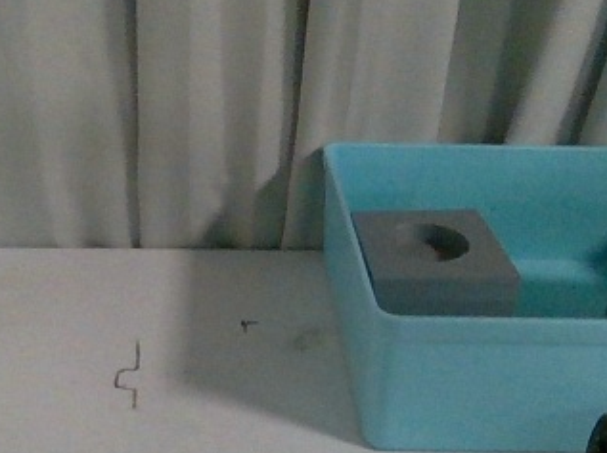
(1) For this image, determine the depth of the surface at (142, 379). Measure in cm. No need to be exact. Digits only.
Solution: 50
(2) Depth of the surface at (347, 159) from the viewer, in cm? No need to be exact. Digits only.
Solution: 61
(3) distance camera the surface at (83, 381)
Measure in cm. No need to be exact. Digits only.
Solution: 49
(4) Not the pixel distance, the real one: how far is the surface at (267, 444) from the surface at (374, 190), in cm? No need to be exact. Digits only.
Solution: 24
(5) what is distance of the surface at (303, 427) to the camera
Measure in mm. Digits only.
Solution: 478
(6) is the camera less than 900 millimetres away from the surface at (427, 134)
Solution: yep
